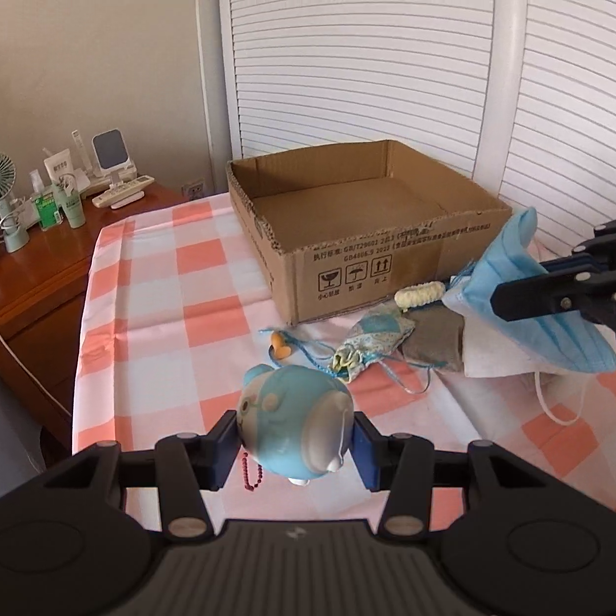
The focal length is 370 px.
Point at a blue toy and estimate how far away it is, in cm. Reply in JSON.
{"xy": [295, 425], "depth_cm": 12.2}
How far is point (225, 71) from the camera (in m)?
0.848
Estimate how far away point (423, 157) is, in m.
0.427
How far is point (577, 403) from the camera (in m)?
0.240
